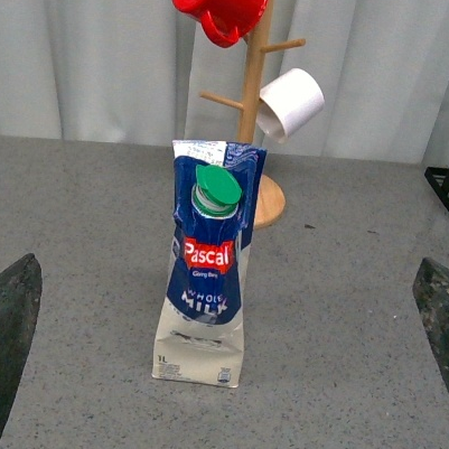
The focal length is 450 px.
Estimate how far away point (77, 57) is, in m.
0.66
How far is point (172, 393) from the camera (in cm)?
36.6
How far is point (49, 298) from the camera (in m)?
0.44
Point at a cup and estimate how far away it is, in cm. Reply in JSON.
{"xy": [291, 99], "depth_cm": 51.3}
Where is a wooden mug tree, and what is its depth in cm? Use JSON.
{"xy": [271, 199], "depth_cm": 58.9}
